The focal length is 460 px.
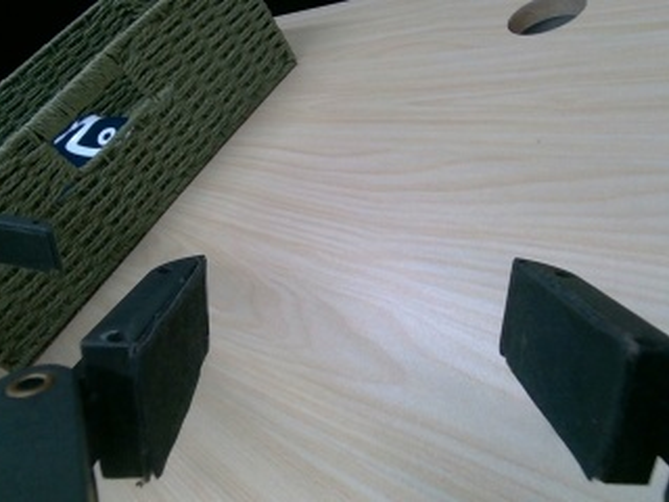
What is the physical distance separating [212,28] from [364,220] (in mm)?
243

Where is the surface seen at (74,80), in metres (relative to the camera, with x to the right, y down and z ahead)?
(-0.190, -0.125, 0.321)

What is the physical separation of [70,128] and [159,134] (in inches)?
5.73

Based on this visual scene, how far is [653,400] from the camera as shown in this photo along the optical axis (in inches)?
2.68

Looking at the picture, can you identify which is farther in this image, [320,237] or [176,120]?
[176,120]

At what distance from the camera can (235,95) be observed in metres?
0.42

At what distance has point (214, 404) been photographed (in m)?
0.24

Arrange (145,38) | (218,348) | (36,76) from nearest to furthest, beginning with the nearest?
(218,348)
(145,38)
(36,76)

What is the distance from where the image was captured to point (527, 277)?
9.2 centimetres

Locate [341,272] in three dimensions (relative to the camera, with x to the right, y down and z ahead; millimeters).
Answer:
(4, 12, 258)

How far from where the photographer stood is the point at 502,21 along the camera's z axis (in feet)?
1.12

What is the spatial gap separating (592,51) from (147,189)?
1.098 ft

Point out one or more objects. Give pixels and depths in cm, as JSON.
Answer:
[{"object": "cloth", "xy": [93, 134], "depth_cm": 43.2}]

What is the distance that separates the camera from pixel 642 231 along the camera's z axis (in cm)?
19.8

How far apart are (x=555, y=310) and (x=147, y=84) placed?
0.36m

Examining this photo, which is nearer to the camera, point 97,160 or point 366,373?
point 366,373

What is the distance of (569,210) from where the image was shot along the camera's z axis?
220 millimetres

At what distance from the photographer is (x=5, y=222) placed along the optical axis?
192mm
